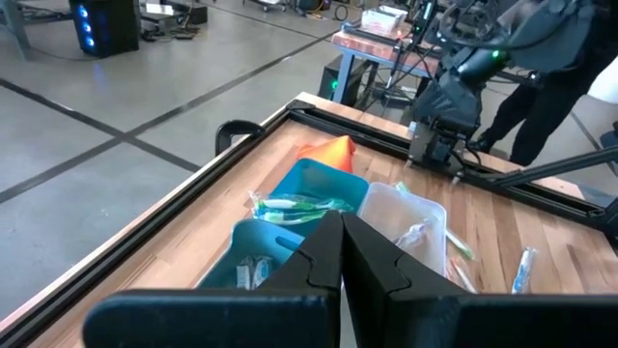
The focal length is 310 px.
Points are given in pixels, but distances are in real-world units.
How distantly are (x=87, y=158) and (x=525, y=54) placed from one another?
211.6cm

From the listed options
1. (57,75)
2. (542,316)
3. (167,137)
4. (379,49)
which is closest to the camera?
(542,316)

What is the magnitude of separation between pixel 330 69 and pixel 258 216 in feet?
6.54

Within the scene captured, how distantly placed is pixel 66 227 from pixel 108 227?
0.17 m

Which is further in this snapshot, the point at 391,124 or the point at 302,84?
the point at 302,84

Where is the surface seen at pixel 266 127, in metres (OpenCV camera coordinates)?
(-0.100, -0.111, 0.701)

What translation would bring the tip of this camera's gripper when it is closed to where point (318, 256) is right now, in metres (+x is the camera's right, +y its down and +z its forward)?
(-0.008, -0.001, -0.038)

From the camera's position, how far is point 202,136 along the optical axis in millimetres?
2180

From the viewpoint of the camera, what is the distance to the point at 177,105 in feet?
8.08

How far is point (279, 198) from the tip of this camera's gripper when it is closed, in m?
0.37

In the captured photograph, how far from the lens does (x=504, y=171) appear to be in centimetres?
72.4

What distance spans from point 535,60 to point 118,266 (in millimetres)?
544

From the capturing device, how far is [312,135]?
2.431ft

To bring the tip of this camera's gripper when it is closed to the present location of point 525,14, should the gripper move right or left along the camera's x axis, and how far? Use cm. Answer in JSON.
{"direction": "right", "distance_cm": 21.9}

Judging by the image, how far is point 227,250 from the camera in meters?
0.38

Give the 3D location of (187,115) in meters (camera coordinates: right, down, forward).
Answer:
(-0.936, -0.464, 2.372)

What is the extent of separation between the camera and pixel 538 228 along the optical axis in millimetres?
612

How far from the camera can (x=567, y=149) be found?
3.09 meters

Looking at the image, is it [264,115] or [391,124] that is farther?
[264,115]

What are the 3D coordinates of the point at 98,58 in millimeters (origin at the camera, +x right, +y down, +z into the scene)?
(-1972, -1098, 2879)

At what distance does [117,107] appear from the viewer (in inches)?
89.76

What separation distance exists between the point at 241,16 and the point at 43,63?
312.9 cm

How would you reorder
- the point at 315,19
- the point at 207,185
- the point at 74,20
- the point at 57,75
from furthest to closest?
the point at 315,19, the point at 74,20, the point at 57,75, the point at 207,185

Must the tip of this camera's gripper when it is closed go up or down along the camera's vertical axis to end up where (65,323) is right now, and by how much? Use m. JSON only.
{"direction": "down", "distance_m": 0.137}

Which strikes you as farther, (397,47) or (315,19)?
(315,19)

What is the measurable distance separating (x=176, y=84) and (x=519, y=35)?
9.452 feet

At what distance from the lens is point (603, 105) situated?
14.733 ft
